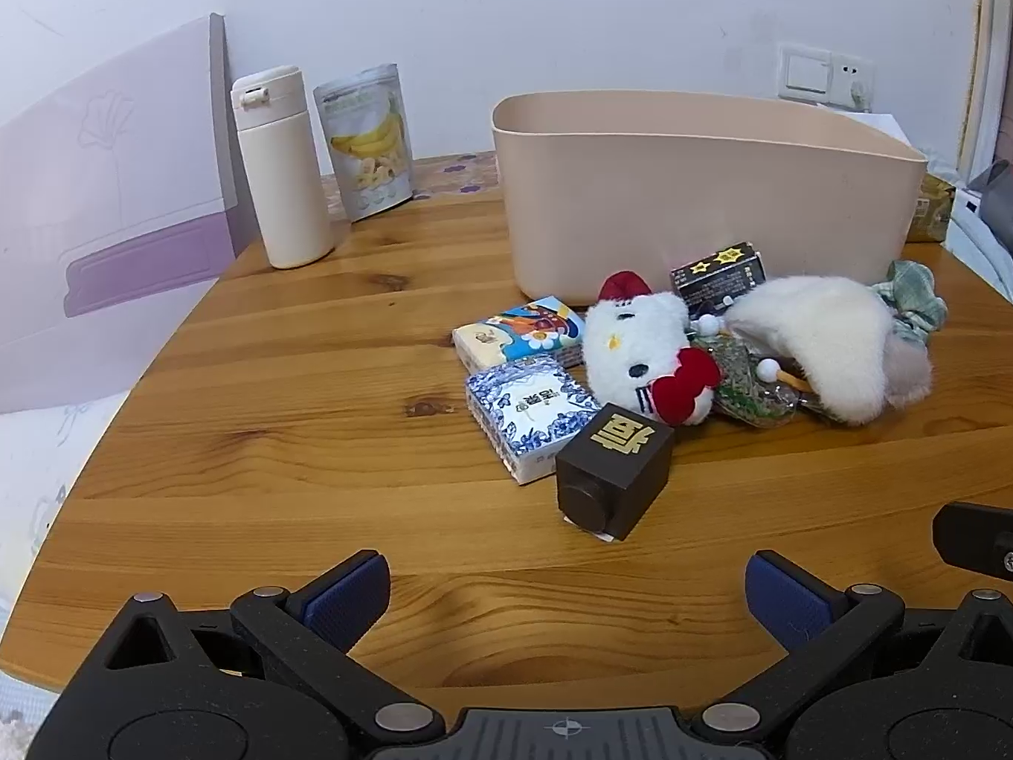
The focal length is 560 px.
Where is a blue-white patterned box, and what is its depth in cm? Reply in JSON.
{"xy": [530, 407], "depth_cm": 24.0}
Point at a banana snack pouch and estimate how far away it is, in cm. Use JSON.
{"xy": [361, 108], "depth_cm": 45.4}
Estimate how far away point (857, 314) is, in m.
0.239
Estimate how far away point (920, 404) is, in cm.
27.0
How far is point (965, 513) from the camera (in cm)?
12.5
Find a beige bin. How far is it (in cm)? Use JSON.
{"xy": [645, 182], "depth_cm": 27.5}
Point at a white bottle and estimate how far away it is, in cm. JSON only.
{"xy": [270, 98], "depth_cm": 32.8}
